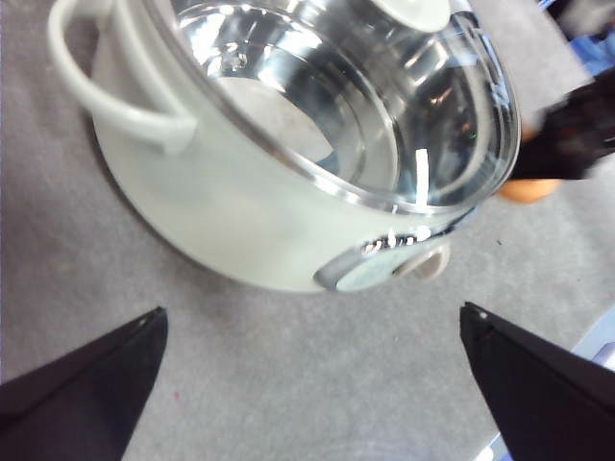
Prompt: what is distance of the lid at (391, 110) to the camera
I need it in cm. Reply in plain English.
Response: From the viewpoint of this photo, the lid at (391, 110) is 36 centimetres away.

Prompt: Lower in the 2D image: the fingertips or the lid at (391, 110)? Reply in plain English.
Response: The fingertips are lower in the 2D image.

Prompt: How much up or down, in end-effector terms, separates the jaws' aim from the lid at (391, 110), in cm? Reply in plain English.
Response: The up/down offset of the lid at (391, 110) from the tool axis, in the gripper's frame, is 4 centimetres up.

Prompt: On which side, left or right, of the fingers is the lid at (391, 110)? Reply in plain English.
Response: Compared with the jaws, the lid at (391, 110) is off to the right.

